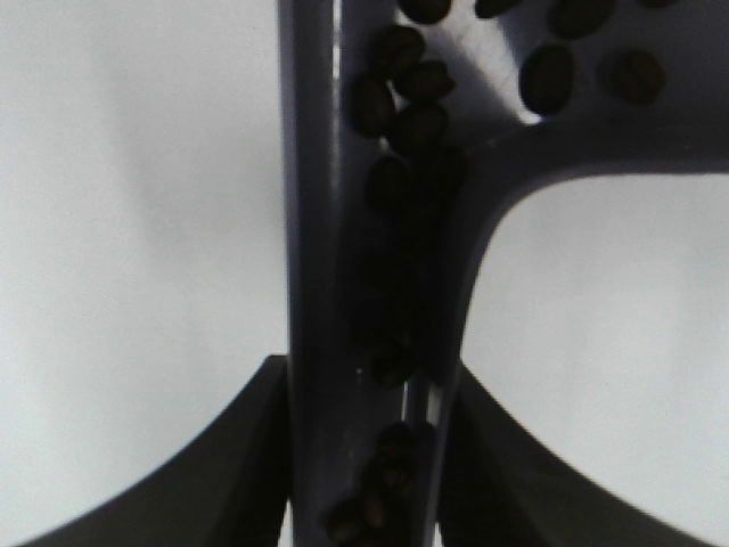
Q: How far from the camera would you say the spot at pixel column 144, row 228 is in millimetres? Return JSON.
A: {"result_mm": 167}
Q: What depth does the camera see the spot at pixel column 260, row 385 at in millimetres? Return JSON.
A: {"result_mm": 100}
Q: Of the spot at pixel column 195, row 96 and the spot at pixel column 216, row 375, which has the smaller depth? Return JSON.
A: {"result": "spot at pixel column 195, row 96"}
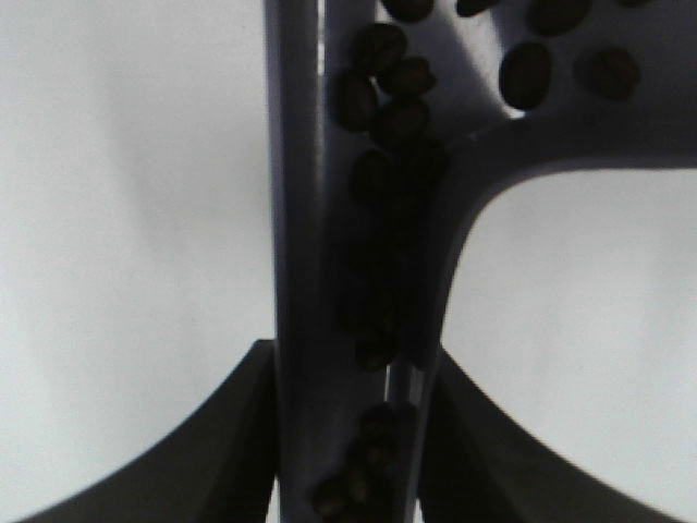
Q: How far from the camera would you say the spot at pixel column 92, row 142 is in millimetres? Return JSON.
A: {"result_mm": 157}
Q: What depth does the camera see the spot at pixel column 41, row 245 at in millimetres? Return JSON.
A: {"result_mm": 174}
Q: Of the spot at pixel column 240, row 182 and the spot at pixel column 268, row 365, which has the smaller depth? Return JSON.
A: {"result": "spot at pixel column 268, row 365"}
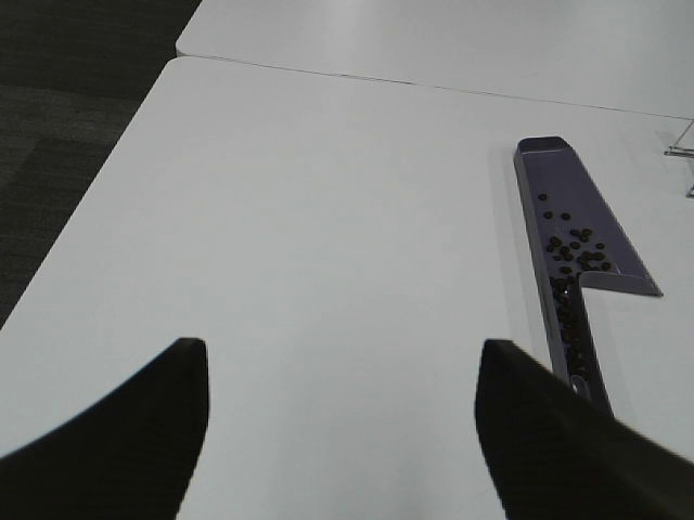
Q: How far from the camera would you say the handle channel at column 569, row 319 is in millimetres? Return JSON.
A: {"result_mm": 429}
Q: What depth does the camera see the spot at pixel column 62, row 261 at in millimetres? Return JSON.
A: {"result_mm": 443}
Q: Of the spot at pixel column 359, row 458 and the spot at pixel column 204, row 79, which has the smaller depth? Return JSON.
A: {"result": "spot at pixel column 359, row 458"}
